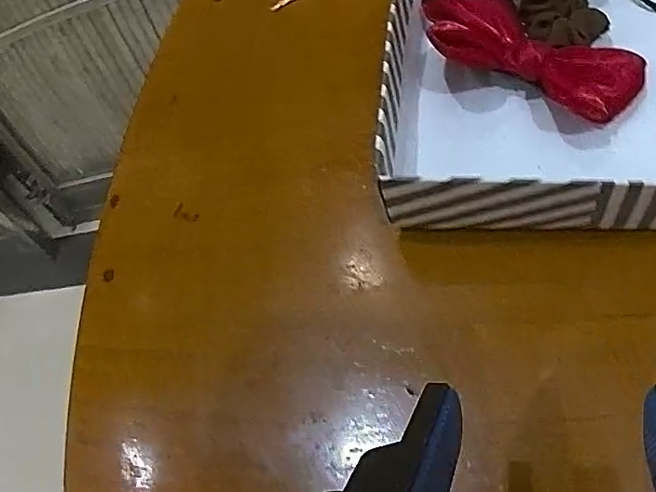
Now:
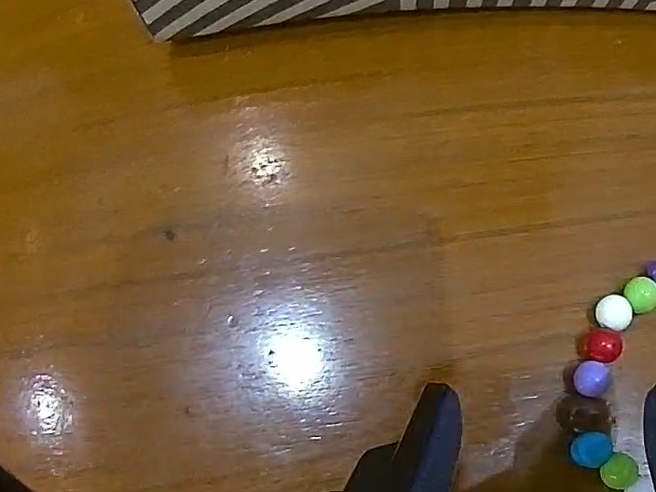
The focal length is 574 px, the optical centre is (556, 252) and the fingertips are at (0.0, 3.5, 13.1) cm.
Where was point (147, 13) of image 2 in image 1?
[393, 209]
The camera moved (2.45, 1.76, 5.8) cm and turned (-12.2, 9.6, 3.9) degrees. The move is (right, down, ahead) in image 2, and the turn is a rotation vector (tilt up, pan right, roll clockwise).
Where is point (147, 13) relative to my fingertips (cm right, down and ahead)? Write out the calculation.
In image 1: (393, 209)
Lens distortion: too large to triangulate
Depth by eye ≈ 12.4 cm
Right of the camera ≈ -11.8 cm
Down from the camera ≈ -6.9 cm
Offset = (right, down, depth) - fingertips = (-11.8, -6.9, 12.4) - (0.0, 3.5, 13.1) = (-11.8, -10.4, -0.7) cm
If I closed now, would that point be between the fingertips? no
